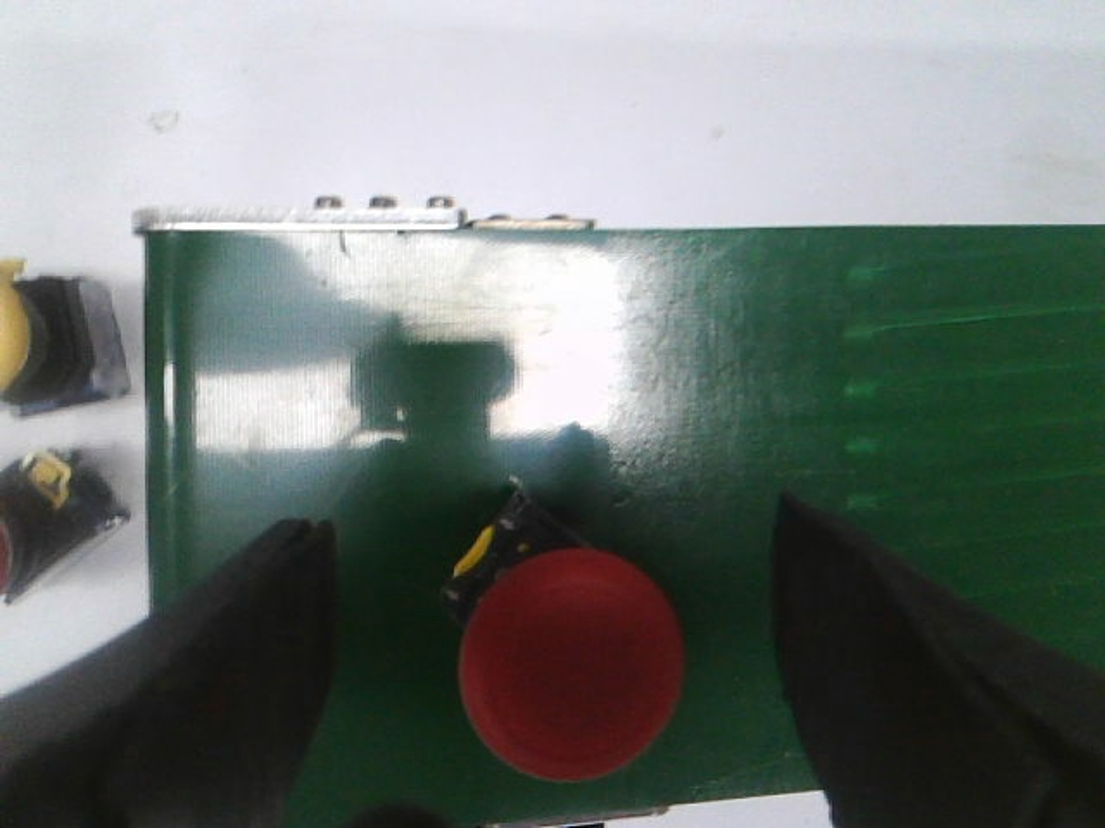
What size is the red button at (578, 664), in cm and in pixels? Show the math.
Actual size ≈ 4.3 cm
Endpoints: (460, 664), (682, 664)
Size in the image = 682 - 460 = 222 px
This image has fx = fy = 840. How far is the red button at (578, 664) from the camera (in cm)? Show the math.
Distance = focal length × actual size / size in the image = 840 × 4.3 / 222 = 16.3 cm
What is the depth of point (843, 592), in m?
0.10
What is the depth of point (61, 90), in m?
0.26
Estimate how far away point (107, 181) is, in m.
0.27
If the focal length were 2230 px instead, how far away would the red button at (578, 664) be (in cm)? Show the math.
Distance = focal length × actual size / size in the image = 2230 × 4.3 / 222 = 43.2 cm
